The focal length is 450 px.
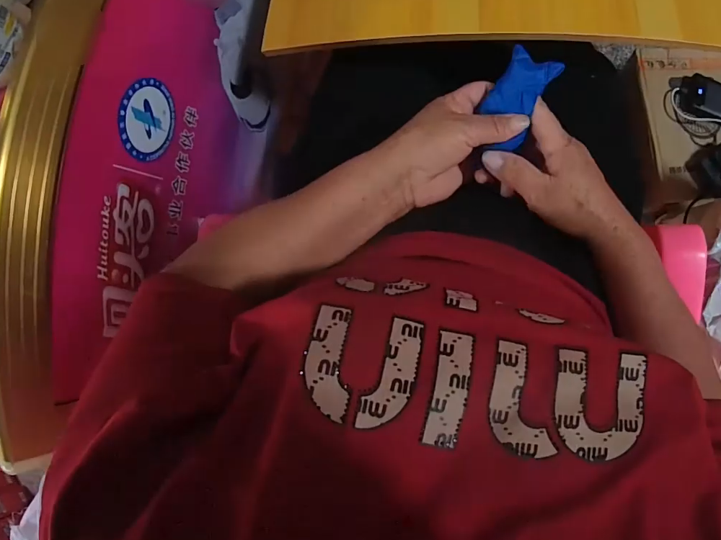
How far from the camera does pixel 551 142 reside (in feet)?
0.93

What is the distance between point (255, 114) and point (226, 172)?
10.8 centimetres

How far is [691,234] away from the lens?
0.30 meters

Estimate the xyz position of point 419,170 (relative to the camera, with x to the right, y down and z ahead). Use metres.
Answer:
(0.039, -0.067, 0.295)

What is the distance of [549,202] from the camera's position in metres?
0.29

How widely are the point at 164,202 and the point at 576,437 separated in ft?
1.55

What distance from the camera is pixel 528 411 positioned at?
0.18 metres

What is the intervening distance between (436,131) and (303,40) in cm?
22.2

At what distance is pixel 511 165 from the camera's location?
292mm

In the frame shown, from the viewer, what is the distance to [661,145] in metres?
0.60

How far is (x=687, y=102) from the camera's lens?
574 millimetres

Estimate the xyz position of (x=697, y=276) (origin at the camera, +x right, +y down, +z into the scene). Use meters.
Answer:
(0.281, 0.017, 0.298)

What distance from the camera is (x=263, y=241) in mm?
301

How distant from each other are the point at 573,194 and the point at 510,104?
82mm

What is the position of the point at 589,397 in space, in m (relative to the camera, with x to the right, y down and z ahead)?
(0.103, 0.063, 0.180)

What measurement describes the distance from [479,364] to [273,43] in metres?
0.39

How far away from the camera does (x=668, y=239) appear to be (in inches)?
12.16

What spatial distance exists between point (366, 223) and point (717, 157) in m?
0.61
